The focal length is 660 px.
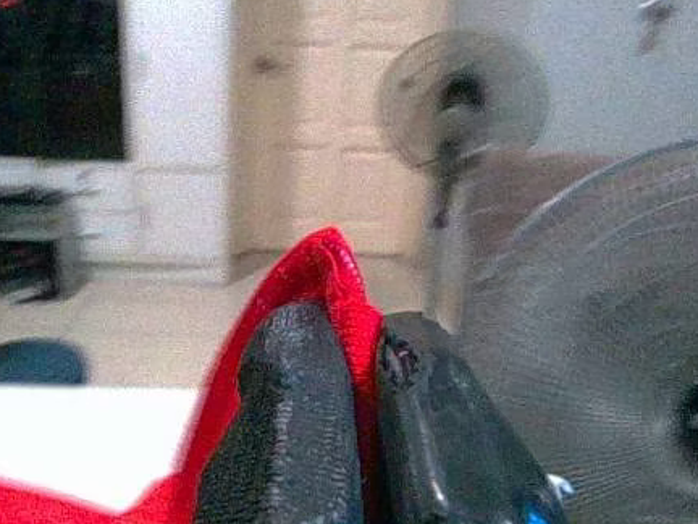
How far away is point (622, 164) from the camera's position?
0.574 m

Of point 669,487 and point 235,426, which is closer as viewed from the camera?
point 235,426

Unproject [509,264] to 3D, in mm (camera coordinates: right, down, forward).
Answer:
(143, 3, 605)

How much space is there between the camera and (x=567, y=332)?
597 mm

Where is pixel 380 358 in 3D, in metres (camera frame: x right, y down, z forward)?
(0.003, 0.011, 0.076)

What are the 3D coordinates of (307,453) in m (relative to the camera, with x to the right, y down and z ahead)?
(-0.004, 0.018, 0.060)

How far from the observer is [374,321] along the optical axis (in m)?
0.082

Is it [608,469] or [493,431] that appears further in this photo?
[608,469]

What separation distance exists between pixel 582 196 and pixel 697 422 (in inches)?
8.65

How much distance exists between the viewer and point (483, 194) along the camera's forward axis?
88.5cm

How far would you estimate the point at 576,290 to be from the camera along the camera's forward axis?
590mm

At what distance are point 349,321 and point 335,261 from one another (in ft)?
0.047

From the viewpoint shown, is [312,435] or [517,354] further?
[517,354]

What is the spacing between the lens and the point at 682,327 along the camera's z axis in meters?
0.573

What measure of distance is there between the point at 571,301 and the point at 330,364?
0.557 metres

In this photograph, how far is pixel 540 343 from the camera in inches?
23.85

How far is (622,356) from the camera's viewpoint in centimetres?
58.8

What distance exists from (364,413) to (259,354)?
1.4 centimetres

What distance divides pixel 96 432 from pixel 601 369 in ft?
1.425

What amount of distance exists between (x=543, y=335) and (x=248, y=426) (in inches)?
22.55

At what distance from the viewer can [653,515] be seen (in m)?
0.637
